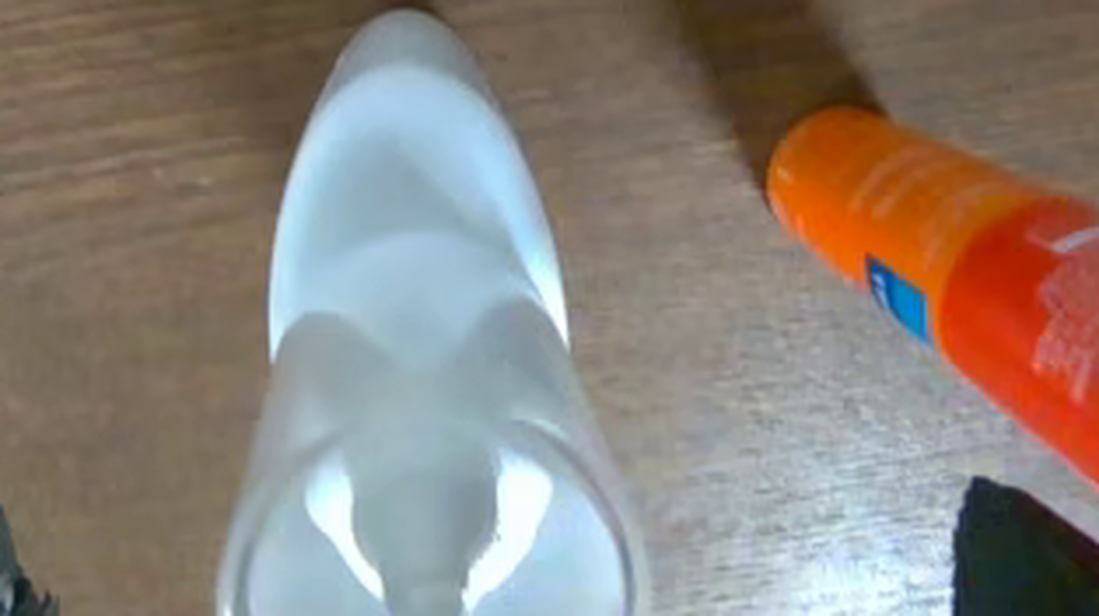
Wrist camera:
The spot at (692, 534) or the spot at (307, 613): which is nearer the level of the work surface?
spot at (692, 534)

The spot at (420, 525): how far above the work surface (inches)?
5.3

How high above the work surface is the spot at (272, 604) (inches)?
5.4

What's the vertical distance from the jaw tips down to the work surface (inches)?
4.8

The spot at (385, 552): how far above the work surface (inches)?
5.3

